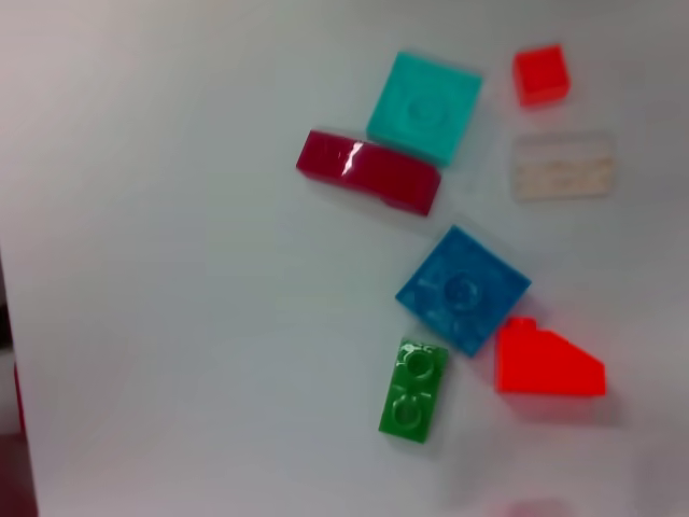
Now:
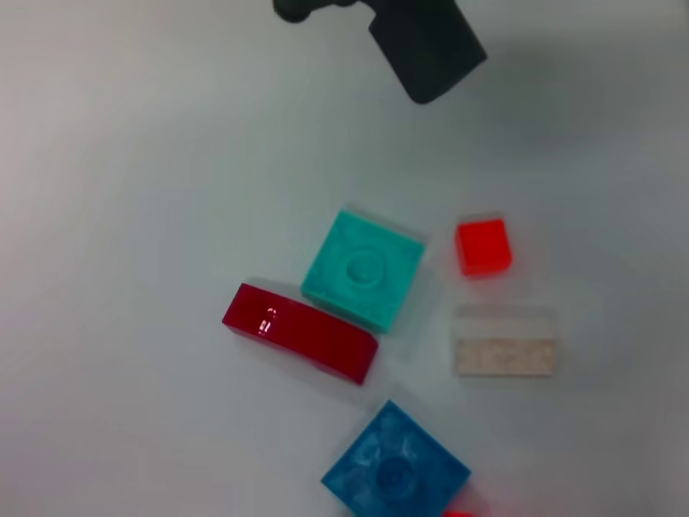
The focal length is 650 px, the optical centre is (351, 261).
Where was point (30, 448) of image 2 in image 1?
[145, 285]
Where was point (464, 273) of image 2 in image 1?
[522, 103]
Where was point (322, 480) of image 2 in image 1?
[396, 297]
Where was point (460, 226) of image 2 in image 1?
[517, 57]
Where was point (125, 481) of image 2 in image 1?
[228, 308]
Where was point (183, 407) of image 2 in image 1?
[270, 244]
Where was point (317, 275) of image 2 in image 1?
[379, 116]
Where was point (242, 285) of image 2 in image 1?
[311, 132]
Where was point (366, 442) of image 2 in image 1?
[434, 263]
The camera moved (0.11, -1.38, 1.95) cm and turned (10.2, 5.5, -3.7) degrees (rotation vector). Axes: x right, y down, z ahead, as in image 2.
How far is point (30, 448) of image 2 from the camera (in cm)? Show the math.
In image 1: (145, 285)
Lens distortion: small
Corrected for the turn = (145, 285) rotated by (-10.2, -5.5, 3.7) degrees = (63, 390)
Disparity in y = 390 − 448 = -58 px
Pixels from centre = 390 − 261 = 129 px
Depth = (focal length × move down − pixels from centre × move ahead) / disparity = (650 × (-1.38) − 129 × 1.95) / (-58) = (-897 − 251.55) / (-58) = -1148.55 / (-58) = 19.8 cm
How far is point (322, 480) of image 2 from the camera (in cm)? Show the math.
In image 1: (396, 297)
Lens distortion: small
Corrected for the turn = (396, 297) rotated by (-10.2, -5.5, 3.7) degrees = (327, 416)
Disparity in y = 416 − 480 = -64 px
Pixels from centre = 416 − 261 = 155 px
Depth = (focal length × move down − pixels from centre × move ahead) / disparity = (650 × (-1.38) − 155 × 1.95) / (-64) = (-897 − 302.25) / (-64) = -1199.25 / (-64) = 18.7 cm
